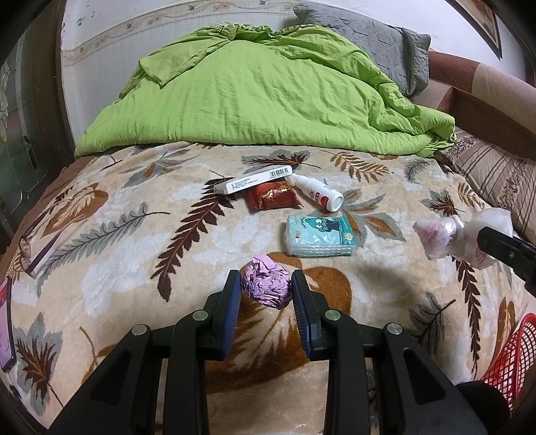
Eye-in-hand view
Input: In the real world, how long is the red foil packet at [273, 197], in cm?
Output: 7.0 cm
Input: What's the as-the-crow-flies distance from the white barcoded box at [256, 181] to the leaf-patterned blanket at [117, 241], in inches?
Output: 8.2 in
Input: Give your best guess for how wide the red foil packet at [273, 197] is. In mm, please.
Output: 37 mm
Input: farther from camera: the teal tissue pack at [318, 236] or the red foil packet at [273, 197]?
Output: The red foil packet
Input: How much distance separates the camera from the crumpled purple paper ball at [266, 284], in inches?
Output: 4.2 in
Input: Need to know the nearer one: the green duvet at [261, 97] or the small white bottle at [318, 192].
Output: The small white bottle
